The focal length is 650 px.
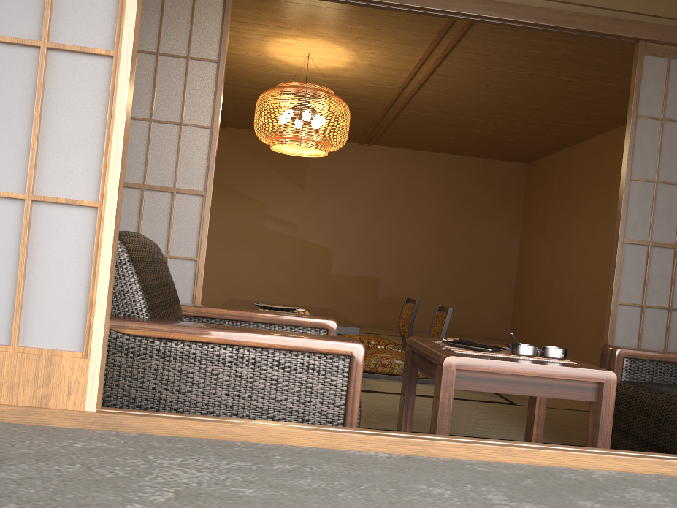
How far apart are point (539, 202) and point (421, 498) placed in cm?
810

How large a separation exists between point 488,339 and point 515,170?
7.85 ft

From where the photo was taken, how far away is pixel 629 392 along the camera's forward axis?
96.4 inches

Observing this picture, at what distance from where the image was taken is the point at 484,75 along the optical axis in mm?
5577

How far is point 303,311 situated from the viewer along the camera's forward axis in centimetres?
533

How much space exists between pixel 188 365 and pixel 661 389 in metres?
1.71

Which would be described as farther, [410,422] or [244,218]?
[244,218]

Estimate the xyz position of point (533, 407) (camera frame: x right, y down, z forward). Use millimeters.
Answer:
(735, 579, 2435)

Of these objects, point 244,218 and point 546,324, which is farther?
point 244,218

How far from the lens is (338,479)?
1.05 metres

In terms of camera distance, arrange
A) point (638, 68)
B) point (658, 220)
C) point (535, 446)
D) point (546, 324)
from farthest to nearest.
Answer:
point (546, 324) → point (658, 220) → point (638, 68) → point (535, 446)

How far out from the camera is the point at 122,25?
1.22 m

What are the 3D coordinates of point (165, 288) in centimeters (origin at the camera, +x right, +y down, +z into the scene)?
(-58, 11, 215)

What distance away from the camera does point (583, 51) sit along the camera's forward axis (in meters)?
4.81

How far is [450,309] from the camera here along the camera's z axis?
14.8 ft

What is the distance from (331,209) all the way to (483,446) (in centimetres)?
770

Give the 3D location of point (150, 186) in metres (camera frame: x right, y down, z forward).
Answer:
(-0.83, -0.30, 2.85)

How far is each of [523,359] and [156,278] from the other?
118 cm

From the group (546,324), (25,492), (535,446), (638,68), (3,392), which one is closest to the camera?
(25,492)

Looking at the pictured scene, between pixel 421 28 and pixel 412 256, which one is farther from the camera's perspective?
pixel 412 256

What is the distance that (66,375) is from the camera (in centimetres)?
120

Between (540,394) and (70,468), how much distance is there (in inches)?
56.3

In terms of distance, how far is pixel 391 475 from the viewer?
43.5 inches
